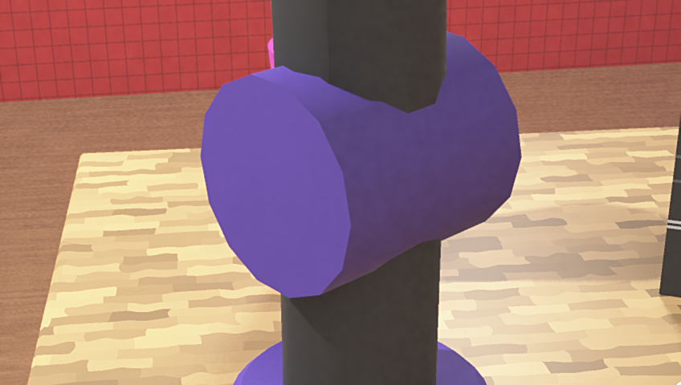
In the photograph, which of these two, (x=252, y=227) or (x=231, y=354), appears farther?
(x=231, y=354)

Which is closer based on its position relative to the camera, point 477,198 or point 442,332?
point 477,198

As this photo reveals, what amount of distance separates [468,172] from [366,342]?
64mm

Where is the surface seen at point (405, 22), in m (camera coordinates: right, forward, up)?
(0.019, 0.337, 0.049)

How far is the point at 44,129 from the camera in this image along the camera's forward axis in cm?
334.1

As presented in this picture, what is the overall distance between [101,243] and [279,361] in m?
0.200

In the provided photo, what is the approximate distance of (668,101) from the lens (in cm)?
354.9

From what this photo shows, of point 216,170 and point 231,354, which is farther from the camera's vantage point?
point 231,354

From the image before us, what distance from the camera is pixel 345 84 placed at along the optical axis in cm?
34.1

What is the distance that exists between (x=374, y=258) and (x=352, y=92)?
0.165 ft

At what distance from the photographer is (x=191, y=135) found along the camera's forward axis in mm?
3296

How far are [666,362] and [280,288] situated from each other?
20.5cm

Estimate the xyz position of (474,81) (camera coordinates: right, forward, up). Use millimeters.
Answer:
(42, 368, 35)

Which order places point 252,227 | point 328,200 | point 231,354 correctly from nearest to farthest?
point 328,200 < point 252,227 < point 231,354

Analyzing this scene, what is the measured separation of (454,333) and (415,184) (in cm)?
18.2

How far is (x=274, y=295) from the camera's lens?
0.546 m

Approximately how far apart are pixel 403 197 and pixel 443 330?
0.184 m

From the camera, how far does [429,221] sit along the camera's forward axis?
0.358 metres

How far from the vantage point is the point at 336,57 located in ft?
1.110

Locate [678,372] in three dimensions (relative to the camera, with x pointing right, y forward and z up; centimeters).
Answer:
(14.0, 48.4, -7.5)

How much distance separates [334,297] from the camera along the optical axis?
370mm

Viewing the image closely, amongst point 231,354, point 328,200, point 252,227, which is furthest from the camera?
point 231,354

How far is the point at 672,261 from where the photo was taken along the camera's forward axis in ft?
1.759
